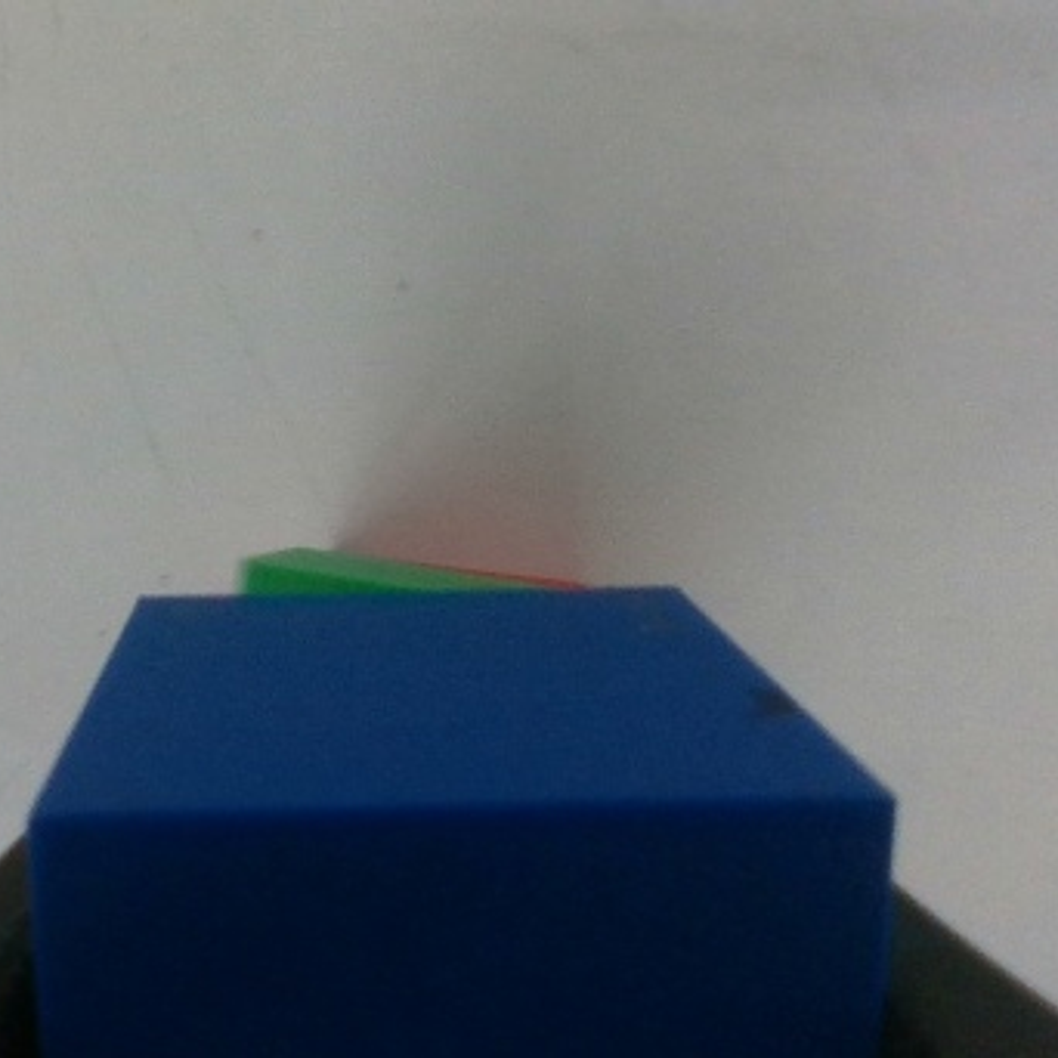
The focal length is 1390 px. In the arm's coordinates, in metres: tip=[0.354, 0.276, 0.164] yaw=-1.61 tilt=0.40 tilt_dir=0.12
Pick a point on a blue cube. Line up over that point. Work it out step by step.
Blue cube: at (459, 839)
Spot straight below the gripper: (412, 941)
Gap right in the picture ≈ 0.005 m
Gap up in the picture ≈ 0.012 m
Picture right, in the arm's axes = (cos(yaw), sin(yaw)) = (cos(-1.61), sin(-1.61)) = (-0.039, -0.999)
Picture up, in the arm's axes = (-sin(yaw), cos(yaw)) = (0.999, -0.039)
Move = gap right · picture right + gap up · picture up = 0.005 · (-0.039, -0.999) + 0.012 · (0.999, -0.039) = (0.012, -0.005) m
Target = tip + move = (0.354, 0.276) + (0.012, -0.005) = (0.366, 0.271) m
Length of the move = √(0.012² + (-0.005)²) = 0.013 m
Lined up to begin with (within 0.02 m)? 0.013 < 0.02, so yes
